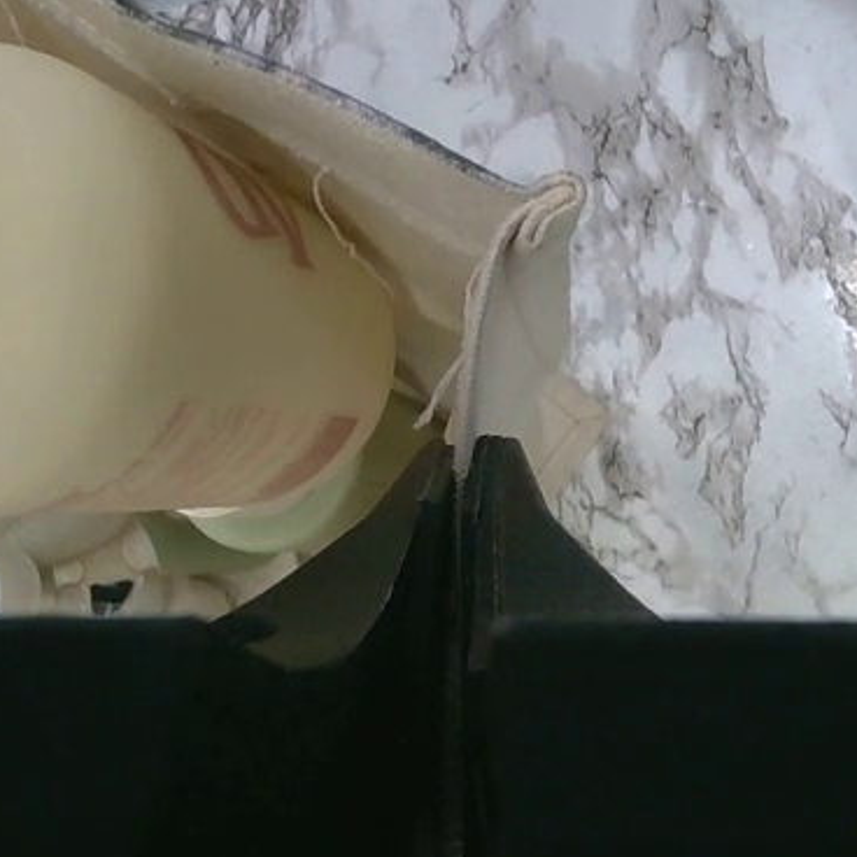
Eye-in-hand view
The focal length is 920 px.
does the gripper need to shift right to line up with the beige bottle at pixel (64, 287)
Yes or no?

No.

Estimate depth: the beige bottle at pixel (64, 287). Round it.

13 centimeters.

